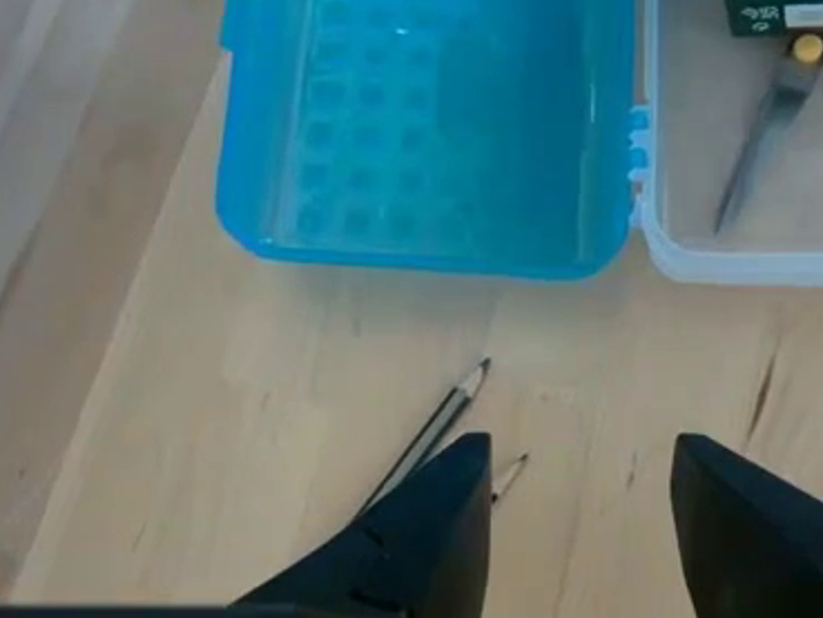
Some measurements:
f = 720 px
Prompt: My fingers vs the scissors near column 808, row 52: how far apart, left to right (cm)? Leave out the unit. Positive means right.
Response: +9.9

Prompt: Let me know the depth of the scissors near column 808, row 52. Report lengths in cm. Leave out the unit.
Response: 26.8

